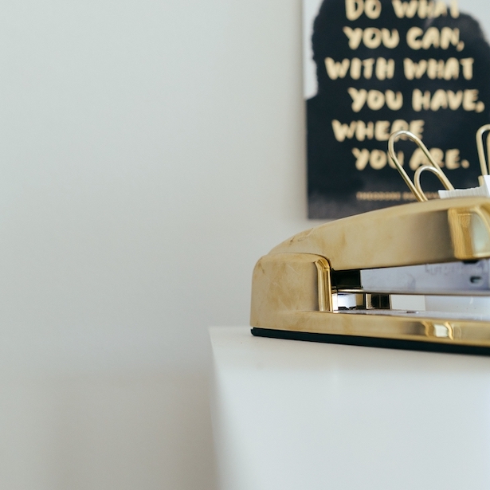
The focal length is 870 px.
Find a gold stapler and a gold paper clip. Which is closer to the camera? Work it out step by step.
Gold stapler: pixel (405, 273), depth ≈ 46.3 cm
Gold paper clip: pixel (418, 171), depth ≈ 59.0 cm
Depths: 46.3 < 59.0
Closer to the camera: gold stapler
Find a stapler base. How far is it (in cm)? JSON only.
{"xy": [379, 343], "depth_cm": 44.2}
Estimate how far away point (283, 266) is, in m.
0.520
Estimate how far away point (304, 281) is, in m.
0.503
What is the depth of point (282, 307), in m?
0.517
